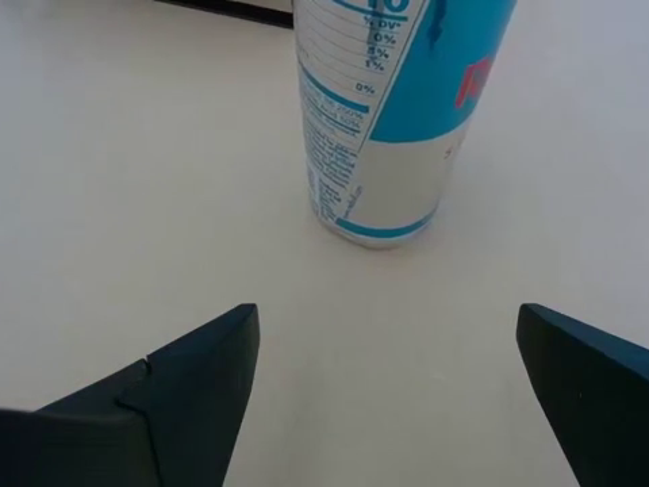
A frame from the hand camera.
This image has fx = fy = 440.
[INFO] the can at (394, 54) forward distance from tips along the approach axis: 1 centimeter.
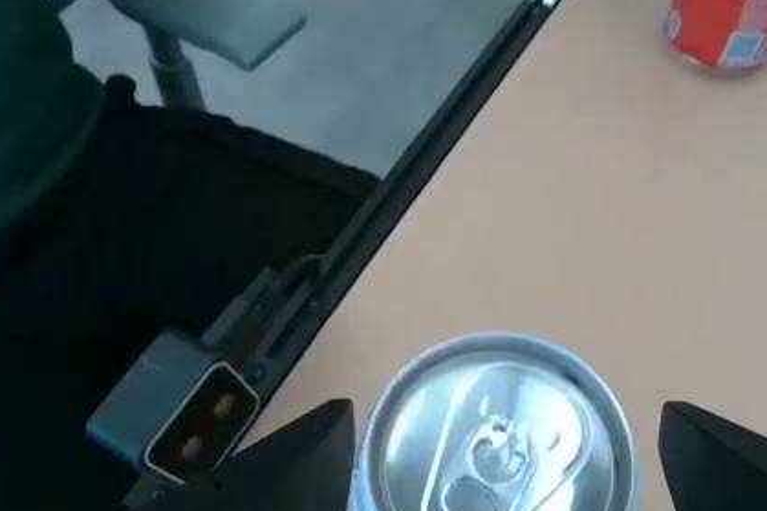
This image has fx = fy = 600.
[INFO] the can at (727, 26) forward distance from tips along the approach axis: 25 centimeters.
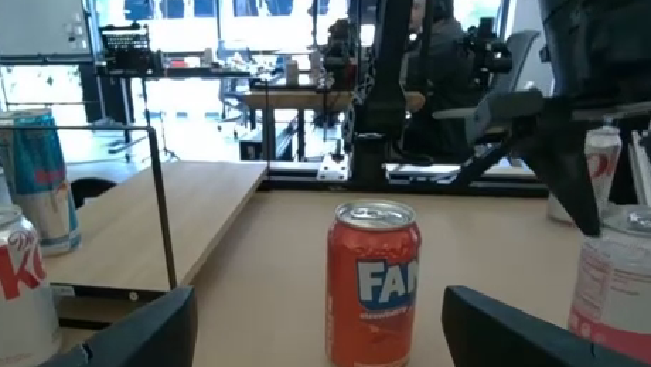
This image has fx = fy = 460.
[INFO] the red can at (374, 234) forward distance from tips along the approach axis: 18 centimeters.
